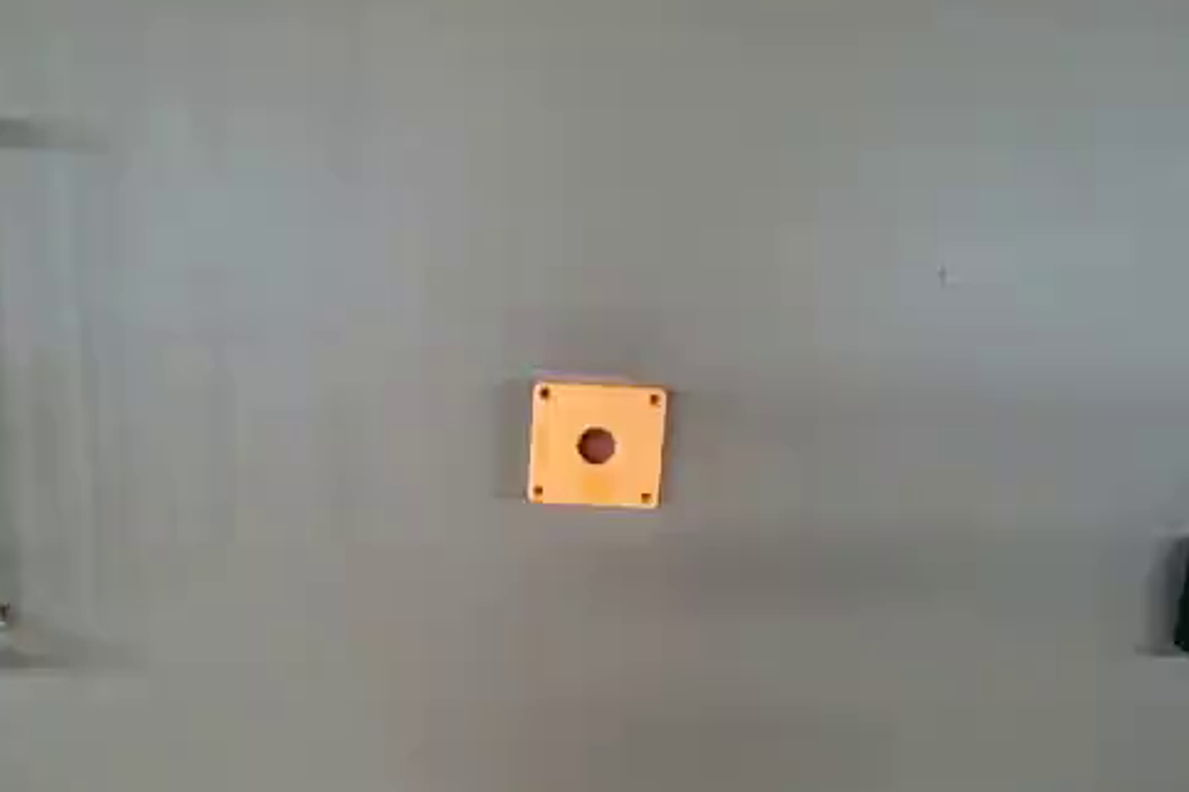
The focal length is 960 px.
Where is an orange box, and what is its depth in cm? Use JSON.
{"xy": [593, 430], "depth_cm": 56.7}
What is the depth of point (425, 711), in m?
0.631
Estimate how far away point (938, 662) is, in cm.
62.4
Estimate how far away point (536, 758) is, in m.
0.637
